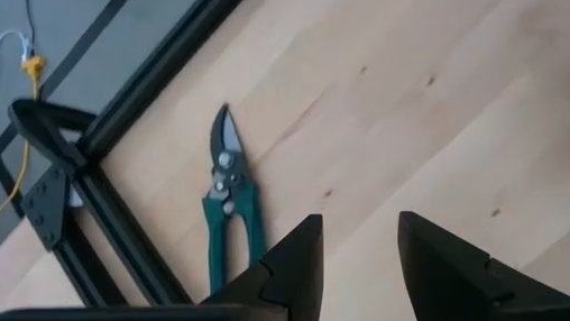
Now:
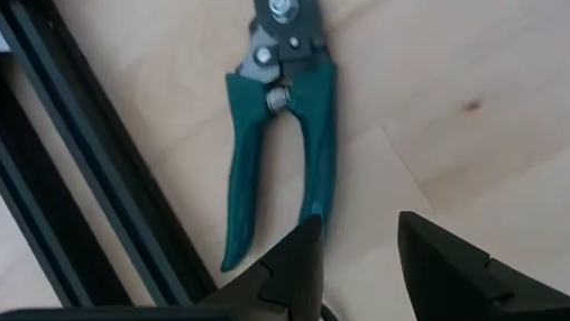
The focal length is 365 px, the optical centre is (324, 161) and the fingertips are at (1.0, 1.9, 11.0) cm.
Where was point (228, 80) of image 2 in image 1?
[203, 201]
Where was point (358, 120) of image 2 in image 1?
[273, 211]
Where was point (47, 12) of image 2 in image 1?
[102, 180]
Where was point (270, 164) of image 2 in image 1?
[231, 244]
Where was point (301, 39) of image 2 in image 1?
[236, 175]
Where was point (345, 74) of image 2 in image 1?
[263, 188]
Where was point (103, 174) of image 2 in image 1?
[137, 265]
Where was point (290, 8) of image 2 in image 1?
[229, 160]
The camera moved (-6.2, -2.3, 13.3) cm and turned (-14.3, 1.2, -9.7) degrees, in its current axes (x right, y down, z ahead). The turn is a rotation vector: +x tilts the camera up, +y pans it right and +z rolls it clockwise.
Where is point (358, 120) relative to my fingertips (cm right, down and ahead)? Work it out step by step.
Match in image 1: (273, 211)
Lens distortion: small
Corrected for the turn = (273, 211) rotated by (14.3, -1.2, 9.7) degrees = (265, 110)
Shift in x = 265 - 358 = -93 px
Pixels from centre = 265 - 324 = -59 px
Depth = (focal length · move right - pixels from centre · move ahead) / shift = (365 · (-6.2) - (-59) · 13.3) / (-93) = (-2263 - (-784.7)) / (-93) = -1478.3 / (-93) = 15.9 cm
Right of the camera = (x - centre x) · depth / focal length = (358 - 324) · 15.9 / 365 = 1.5 cm
Down from the camera = (y - centre y) · depth / focal length = (120 - 161) · 15.9 / 365 = -1.8 cm
Offset = (right, down, depth) - fingertips = (1.5, -1.8, 15.9) - (1.0, 1.9, 11.0) = (0.5, -3.7, 4.9) cm
Between the fingers? no
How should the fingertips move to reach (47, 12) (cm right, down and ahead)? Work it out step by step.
Match in image 1: (102, 180)
Lens distortion: small
Corrected for the turn = (102, 180) rotated by (14.3, -1.2, 9.7) degrees = (92, 47)
Shift in x = 92 - 47 = 45 px
Pixels from centre = 92 - 324 = -232 px
Depth = (focal length · move right - pixels from centre · move ahead) / shift = (365 · (-6.2) - (-232) · 13.3) / 45 = (-2263 - (-3085.6)) / 45 = 822.6 / 45 = 18.3 cm
Right of the camera ≈ -14.0 cm
Down from the camera ≈ -7.6 cm
Offset = (right, down, depth) - fingertips = (-14.0, -7.6, 18.3) - (1.0, 1.9, 11.0) = (-15.0, -9.5, 7.3) cm
Between the fingers? no
